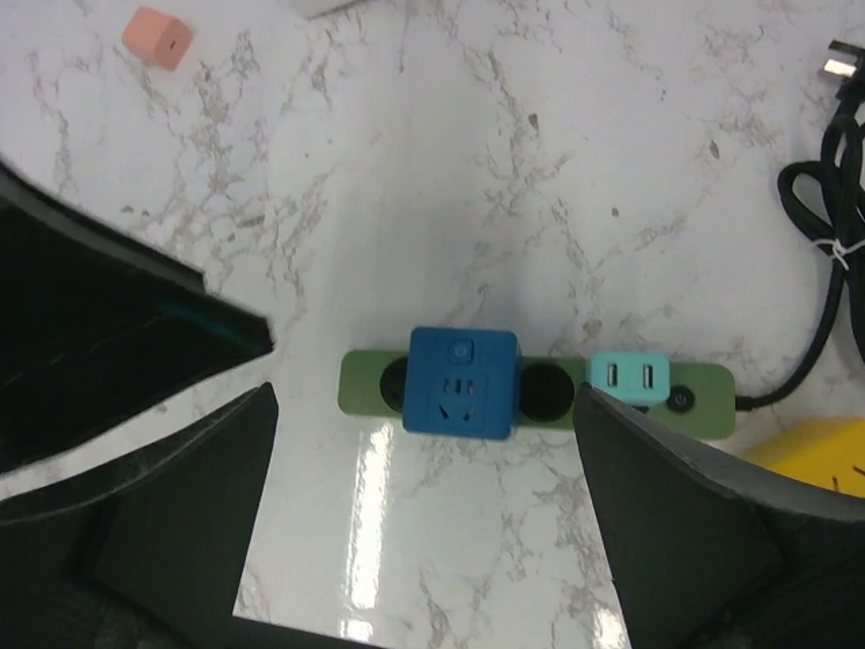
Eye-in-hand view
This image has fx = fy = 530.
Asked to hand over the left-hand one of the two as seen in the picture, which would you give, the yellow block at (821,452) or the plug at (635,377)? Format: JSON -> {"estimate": "the plug"}
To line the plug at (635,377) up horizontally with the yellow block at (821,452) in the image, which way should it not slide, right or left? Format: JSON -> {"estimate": "left"}
